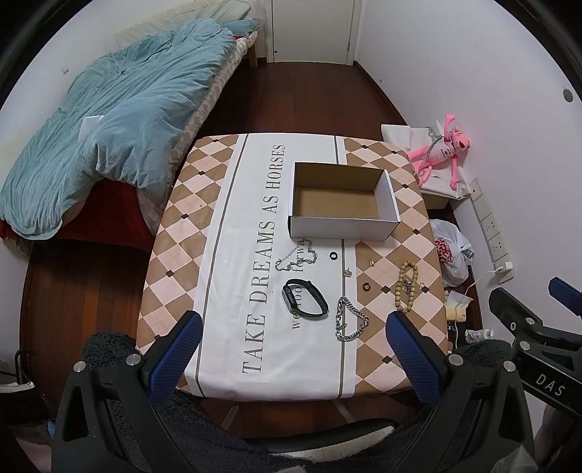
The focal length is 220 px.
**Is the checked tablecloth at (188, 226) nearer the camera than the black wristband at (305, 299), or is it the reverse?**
The black wristband is the nearer one.

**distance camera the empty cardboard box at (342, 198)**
It's about 17.1 in away.

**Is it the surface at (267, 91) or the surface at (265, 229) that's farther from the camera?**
Probably the surface at (267, 91).

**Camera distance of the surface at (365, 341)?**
The surface at (365, 341) sits about 12.7 in away.

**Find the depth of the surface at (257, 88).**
58.1 in or so.

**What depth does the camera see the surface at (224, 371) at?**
11.8 in.

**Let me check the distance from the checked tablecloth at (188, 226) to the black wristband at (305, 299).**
approx 10.4 in

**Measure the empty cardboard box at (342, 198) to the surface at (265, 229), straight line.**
Estimated: 6.5 in.

